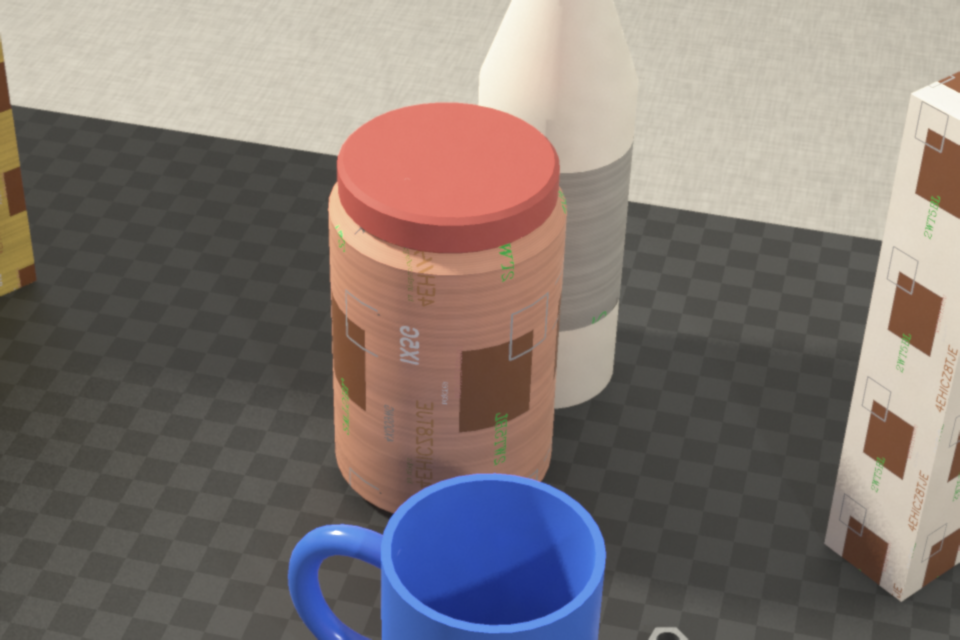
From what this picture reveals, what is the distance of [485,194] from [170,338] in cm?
21.4

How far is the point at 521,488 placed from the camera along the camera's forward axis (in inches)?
23.83

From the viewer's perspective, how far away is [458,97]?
2686 mm

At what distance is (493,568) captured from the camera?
62.9cm

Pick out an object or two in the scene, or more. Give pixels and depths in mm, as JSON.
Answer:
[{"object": "jar", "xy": [444, 298], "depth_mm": 640}]

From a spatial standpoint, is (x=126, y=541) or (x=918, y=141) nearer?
(x=918, y=141)

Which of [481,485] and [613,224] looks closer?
[481,485]

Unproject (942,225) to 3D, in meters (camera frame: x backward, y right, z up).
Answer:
(-0.598, 0.148, 0.030)

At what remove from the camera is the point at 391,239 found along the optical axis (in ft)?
2.084

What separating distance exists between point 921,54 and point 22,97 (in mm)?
1326

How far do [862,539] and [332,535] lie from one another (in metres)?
0.208

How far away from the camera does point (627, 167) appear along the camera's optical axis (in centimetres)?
71.6

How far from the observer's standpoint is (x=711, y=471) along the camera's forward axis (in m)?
0.739

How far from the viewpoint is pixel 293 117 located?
8.634 feet

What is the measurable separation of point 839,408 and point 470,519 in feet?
0.723

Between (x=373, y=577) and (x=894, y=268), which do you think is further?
(x=373, y=577)

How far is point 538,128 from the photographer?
0.686m

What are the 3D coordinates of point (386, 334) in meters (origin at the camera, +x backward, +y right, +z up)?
(-0.656, -0.033, -0.005)
